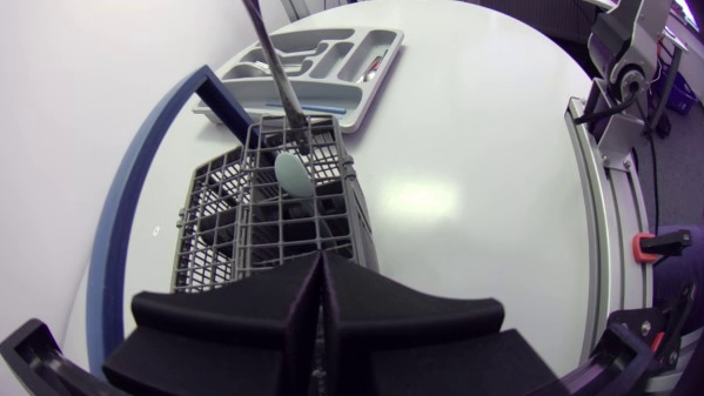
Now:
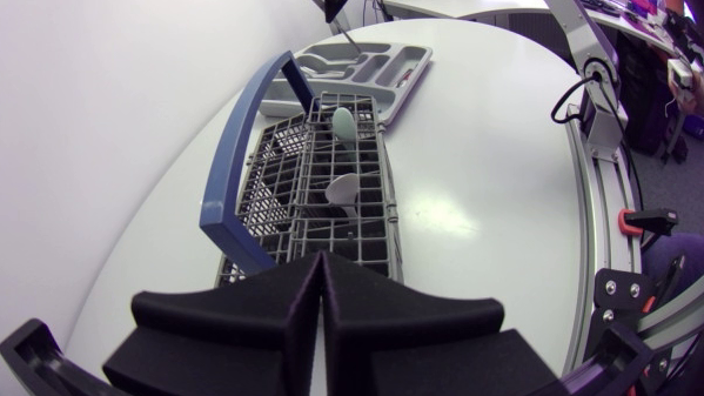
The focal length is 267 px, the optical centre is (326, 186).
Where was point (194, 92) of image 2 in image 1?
[142, 101]
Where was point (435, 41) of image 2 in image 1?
[405, 23]
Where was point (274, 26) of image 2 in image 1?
[226, 18]
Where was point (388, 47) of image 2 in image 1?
[351, 32]
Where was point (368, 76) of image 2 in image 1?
[329, 69]
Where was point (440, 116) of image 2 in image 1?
[418, 115]
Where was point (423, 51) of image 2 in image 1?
[393, 34]
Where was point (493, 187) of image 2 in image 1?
[489, 207]
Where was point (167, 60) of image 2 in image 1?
[109, 71]
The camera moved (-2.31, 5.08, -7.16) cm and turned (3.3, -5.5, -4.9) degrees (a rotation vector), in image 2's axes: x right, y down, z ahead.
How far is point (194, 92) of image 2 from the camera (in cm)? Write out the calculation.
Same point in image 1: (142, 101)
Lens distortion: too large to triangulate
Depth ≈ 70.2 cm
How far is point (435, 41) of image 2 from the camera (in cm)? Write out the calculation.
Same point in image 1: (405, 23)
Lens distortion: too large to triangulate
Depth ≈ 59.4 cm
